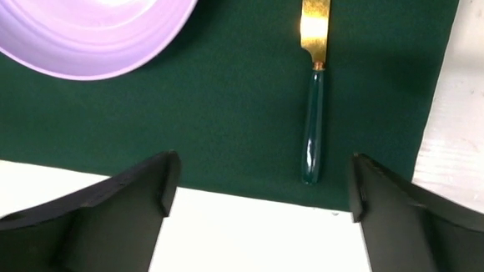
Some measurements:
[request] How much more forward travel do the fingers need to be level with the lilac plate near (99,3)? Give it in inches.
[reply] about 4.5 inches
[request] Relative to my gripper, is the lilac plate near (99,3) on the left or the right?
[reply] left
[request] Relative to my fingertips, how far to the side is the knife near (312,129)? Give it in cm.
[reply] 3.1 centimetres right
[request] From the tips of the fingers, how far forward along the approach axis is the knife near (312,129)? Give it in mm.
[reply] about 53 millimetres
